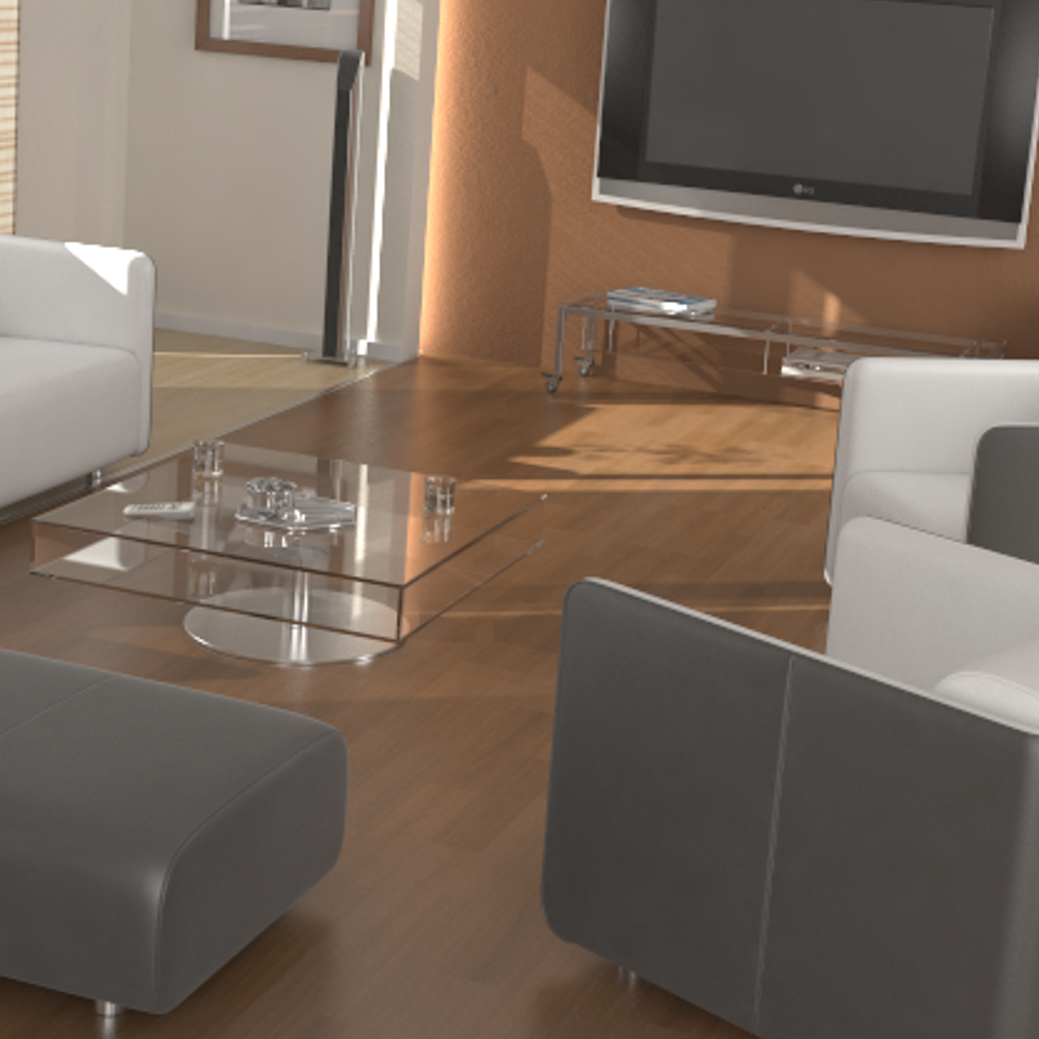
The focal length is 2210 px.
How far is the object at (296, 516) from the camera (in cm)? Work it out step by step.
Edge pixels: (237, 514), (355, 509)
True span ≈ 27.3 cm
Apparent span = √((355 − 237)² + (514 − 509)²) = 118 px
Distance = focal length × true span / apparent span = 2210 × 27.3 / 118 = 511.3 cm
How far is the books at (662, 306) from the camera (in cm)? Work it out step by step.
Edge pixels: (608, 301), (714, 311)
True span ≈ 38.7 cm
Apparent span = √((714 − 608)² + (311 − 301)²) = 106 px
Distance = focal length × true span / apparent span = 2210 × 38.7 / 106 = 806.9 cm
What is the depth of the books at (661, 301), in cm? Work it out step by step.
Edge pixels: (606, 296), (714, 310)
True span ≈ 39.7 cm
Apparent span = √((714 − 606)² + (310 − 296)²) = 109 px
Distance = focal length × true span / apparent span = 2210 × 39.7 / 109 = 804.9 cm
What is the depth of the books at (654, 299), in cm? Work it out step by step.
Edge pixels: (606, 293), (713, 310)
True span ≈ 39.7 cm
Apparent span = √((713 − 606)² + (310 − 293)²) = 108 px
Distance = focal length × true span / apparent span = 2210 × 39.7 / 108 = 812.4 cm
